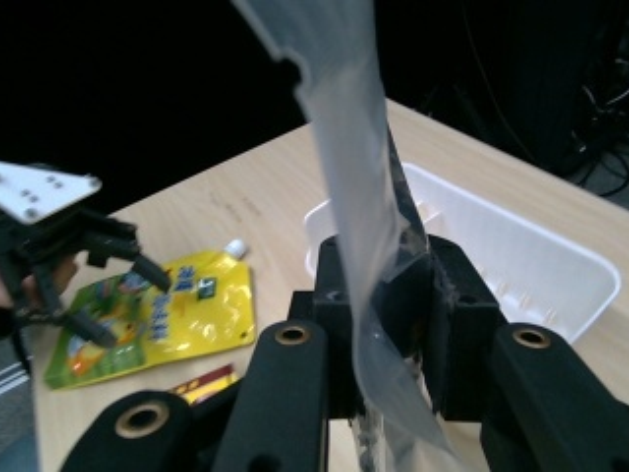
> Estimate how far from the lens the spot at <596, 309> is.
0.292 meters.
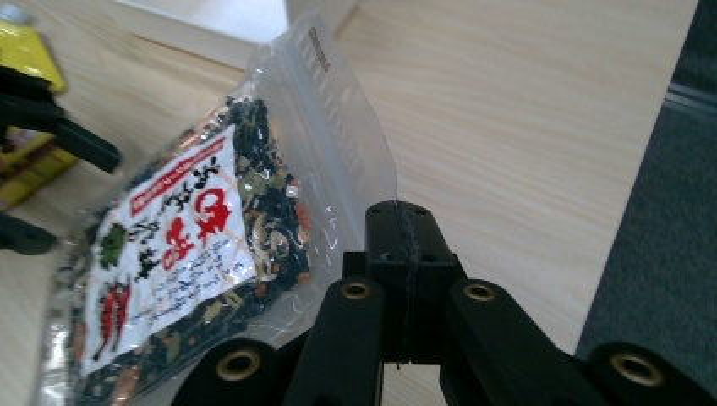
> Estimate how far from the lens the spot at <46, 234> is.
0.211 meters.
